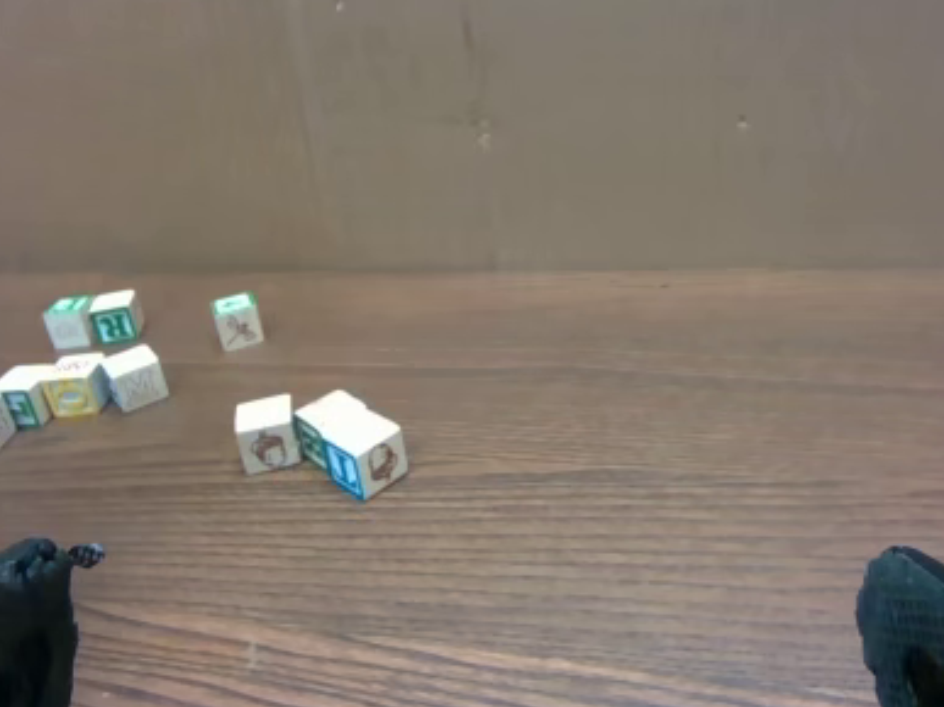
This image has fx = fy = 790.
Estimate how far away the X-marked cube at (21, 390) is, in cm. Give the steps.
Actual span ≈ 3.9 cm
Edge pixels: (21, 366), (21, 427)
Apparent span = 427 − 366 = 61 px
Distance = focal length × actual span ÷ apparent span = 790 × 3.9 ÷ 61 = 50.5 cm
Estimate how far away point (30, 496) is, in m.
0.442
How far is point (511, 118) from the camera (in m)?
0.603
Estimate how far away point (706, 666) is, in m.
0.295
